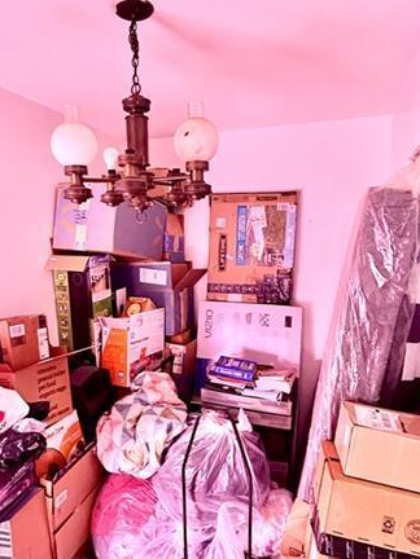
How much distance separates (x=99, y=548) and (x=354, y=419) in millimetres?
1404

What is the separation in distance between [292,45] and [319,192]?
3.56 ft

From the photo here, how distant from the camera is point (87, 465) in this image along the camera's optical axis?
1.77 m

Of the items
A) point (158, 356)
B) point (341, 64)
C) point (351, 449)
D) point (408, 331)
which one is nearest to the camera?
point (351, 449)

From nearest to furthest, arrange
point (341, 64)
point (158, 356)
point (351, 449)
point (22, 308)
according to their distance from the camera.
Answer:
point (351, 449)
point (341, 64)
point (22, 308)
point (158, 356)

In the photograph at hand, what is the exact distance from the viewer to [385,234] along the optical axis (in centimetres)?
141

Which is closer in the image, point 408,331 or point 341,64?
point 408,331

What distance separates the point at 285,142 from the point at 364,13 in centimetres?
119

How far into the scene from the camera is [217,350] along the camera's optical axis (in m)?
2.49

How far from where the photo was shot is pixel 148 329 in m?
2.20

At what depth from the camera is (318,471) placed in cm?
134

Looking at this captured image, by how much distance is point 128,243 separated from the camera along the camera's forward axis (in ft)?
7.27

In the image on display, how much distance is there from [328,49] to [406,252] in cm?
86

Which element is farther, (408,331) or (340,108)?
(340,108)

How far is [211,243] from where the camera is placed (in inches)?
98.6

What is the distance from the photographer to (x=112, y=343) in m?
2.08

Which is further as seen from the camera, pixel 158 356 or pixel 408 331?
pixel 158 356

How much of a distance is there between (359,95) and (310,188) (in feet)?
1.96

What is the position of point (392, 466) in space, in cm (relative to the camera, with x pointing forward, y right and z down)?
(107, 51, 53)

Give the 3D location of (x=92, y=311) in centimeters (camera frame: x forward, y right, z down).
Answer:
(216, -72, 20)

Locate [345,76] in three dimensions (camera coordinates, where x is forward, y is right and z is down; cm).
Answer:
(176, 61, -93)

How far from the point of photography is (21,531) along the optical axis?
4.50 feet

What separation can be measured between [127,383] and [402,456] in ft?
4.72
